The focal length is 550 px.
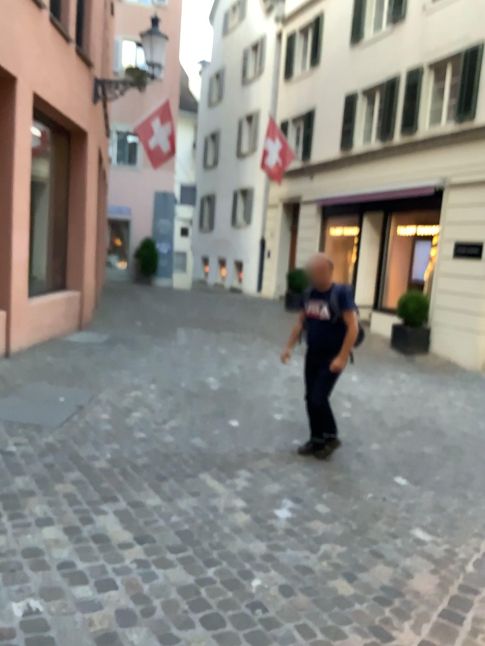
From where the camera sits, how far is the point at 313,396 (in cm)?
434

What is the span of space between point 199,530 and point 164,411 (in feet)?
6.79

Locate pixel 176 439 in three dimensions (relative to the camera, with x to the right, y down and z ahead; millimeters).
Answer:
(-502, 956, 4242)

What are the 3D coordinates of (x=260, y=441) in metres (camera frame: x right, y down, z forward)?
(0.15, 1.01, 4.39)

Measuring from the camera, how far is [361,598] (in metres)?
2.45

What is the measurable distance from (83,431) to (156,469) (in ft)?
2.56

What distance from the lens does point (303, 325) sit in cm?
435

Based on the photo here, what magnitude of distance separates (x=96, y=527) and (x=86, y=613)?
27.4 inches

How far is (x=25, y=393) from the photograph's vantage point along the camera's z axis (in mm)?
4586

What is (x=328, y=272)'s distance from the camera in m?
4.28

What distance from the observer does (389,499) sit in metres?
3.80

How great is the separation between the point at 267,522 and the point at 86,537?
1017mm

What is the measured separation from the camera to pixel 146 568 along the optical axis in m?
2.41

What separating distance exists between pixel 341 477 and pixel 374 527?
30.2 inches

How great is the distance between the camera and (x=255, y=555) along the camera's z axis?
269cm

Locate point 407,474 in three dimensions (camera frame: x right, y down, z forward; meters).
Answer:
(1.35, 1.30, 4.48)

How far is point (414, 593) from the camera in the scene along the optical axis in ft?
8.46
